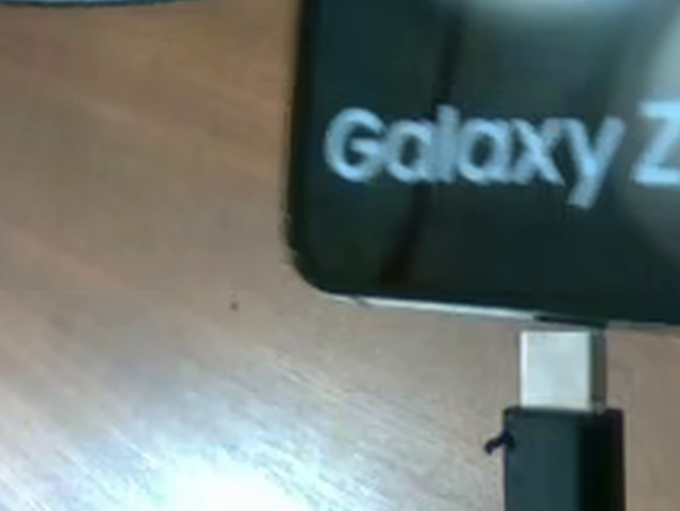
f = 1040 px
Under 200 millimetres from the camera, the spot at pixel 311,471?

no

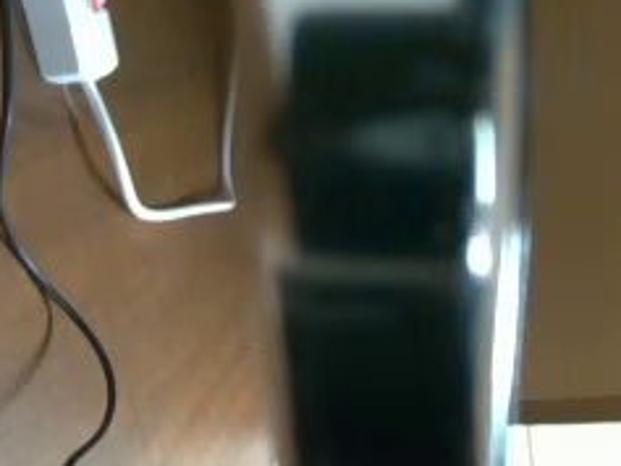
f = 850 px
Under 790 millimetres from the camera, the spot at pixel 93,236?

yes

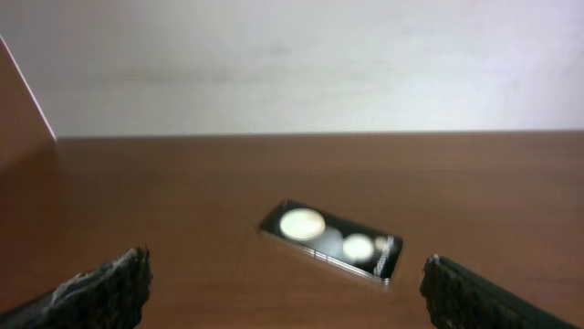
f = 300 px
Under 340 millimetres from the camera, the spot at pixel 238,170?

no

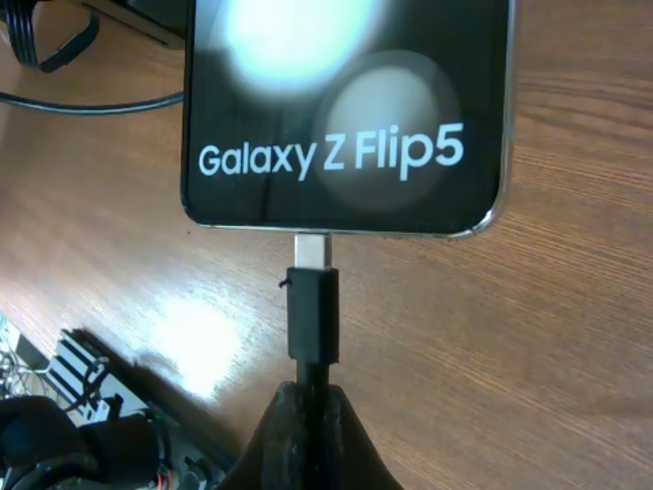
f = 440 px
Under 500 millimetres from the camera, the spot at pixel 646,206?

yes

